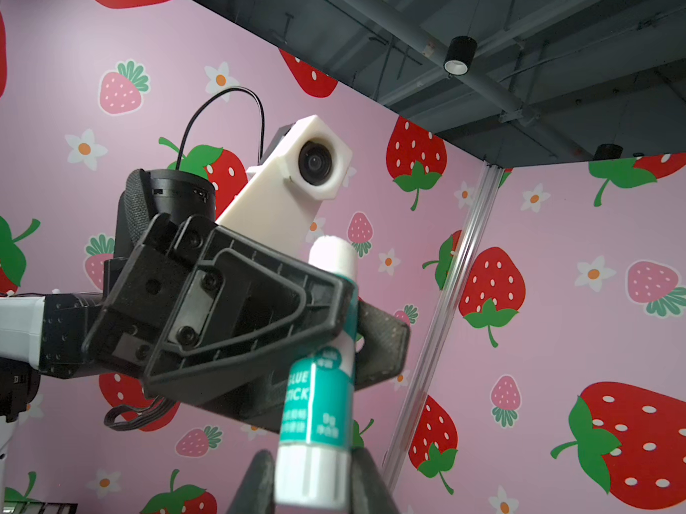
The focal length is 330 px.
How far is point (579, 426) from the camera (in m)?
0.552
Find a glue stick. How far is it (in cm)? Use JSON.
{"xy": [313, 458], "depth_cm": 8.1}
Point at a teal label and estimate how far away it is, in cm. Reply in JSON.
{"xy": [317, 413], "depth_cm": 8.7}
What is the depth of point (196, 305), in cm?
13.9
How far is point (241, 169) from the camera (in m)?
0.638
